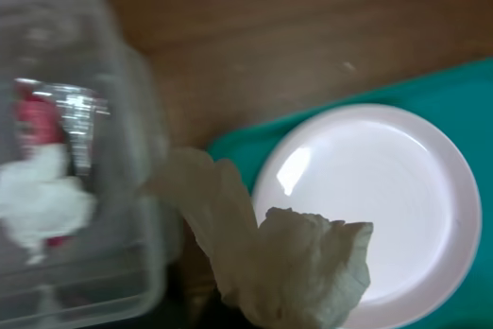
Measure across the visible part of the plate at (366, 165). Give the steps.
Physical size ≈ 18.7 cm
Opposite edges: (307, 121), (447, 298)
Apparent size = √((447 - 307)² + (298 - 121)²) = 226 px
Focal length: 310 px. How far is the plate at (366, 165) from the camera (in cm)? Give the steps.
Distance = focal length · physical size / apparent size = 310 · 18.7 / 226 = 25.7 cm
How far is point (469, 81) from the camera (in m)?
0.261
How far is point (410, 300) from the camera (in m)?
0.261
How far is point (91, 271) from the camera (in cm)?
27.1
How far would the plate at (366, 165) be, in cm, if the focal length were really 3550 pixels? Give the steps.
Distance = focal length · physical size / apparent size = 3550 · 18.7 / 226 = 293.7 cm
